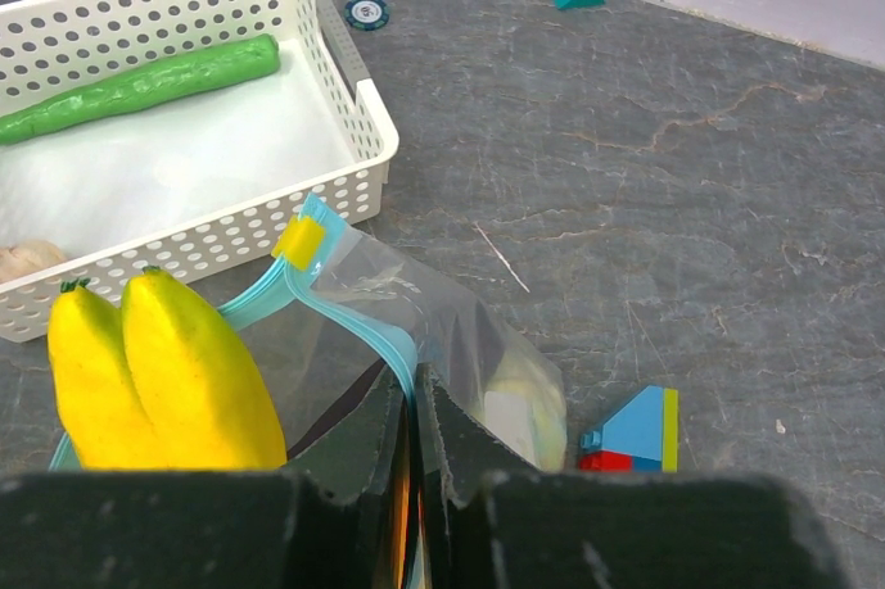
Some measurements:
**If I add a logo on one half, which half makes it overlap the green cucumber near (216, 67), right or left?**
Left.

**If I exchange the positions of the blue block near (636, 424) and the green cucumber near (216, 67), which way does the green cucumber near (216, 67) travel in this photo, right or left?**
Right.

